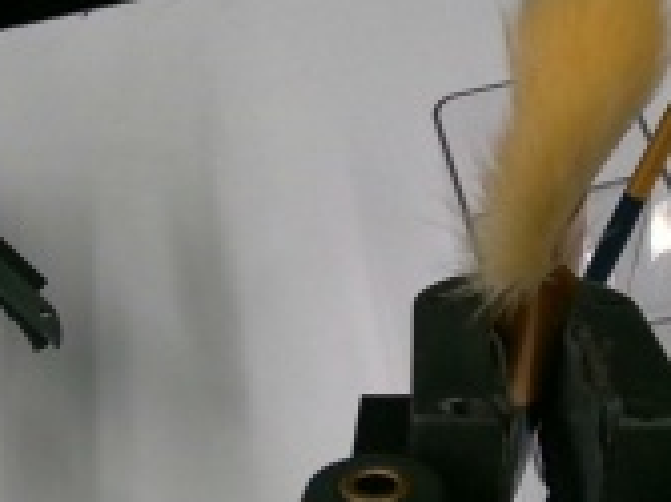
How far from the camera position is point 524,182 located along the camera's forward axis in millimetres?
82

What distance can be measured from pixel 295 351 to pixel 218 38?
18.0 centimetres

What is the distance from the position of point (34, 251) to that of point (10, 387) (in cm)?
6.5

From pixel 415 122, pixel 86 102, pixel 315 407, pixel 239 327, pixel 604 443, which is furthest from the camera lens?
pixel 86 102

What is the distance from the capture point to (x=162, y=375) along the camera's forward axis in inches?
14.29

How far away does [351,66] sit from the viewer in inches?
16.92

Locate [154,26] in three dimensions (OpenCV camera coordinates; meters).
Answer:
(-0.091, -0.114, 0.462)

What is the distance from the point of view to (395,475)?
7.3cm

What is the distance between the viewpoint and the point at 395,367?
13.55 inches

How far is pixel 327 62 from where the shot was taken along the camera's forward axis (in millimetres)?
433

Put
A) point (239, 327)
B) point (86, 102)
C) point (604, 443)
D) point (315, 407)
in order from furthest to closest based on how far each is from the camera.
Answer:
1. point (86, 102)
2. point (239, 327)
3. point (315, 407)
4. point (604, 443)

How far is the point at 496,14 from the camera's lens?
0.431 meters

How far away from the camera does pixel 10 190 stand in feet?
1.392

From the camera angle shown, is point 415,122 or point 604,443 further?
point 415,122

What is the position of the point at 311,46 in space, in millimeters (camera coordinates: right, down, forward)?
(-11, -101, 440)

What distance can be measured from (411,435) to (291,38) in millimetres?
388

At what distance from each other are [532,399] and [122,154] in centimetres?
35.6

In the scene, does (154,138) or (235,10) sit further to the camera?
(235,10)

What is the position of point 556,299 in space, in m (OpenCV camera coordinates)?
(0.024, 0.005, 0.093)

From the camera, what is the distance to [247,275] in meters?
0.380

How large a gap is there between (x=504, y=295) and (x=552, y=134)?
0.021m

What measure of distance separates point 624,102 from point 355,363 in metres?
0.279

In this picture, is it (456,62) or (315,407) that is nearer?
(315,407)
